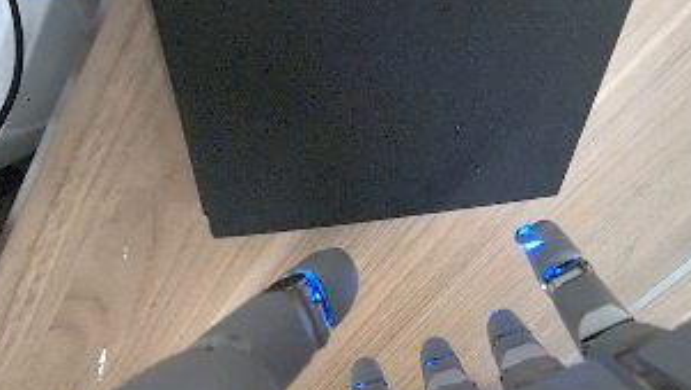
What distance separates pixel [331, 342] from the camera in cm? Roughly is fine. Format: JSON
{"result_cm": 34}
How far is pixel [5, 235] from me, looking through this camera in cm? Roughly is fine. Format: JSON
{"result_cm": 23}
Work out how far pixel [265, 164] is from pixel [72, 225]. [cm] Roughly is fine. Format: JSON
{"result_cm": 9}
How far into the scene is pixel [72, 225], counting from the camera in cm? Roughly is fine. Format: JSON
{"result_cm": 23}
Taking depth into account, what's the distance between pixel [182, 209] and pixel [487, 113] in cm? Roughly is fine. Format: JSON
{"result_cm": 14}
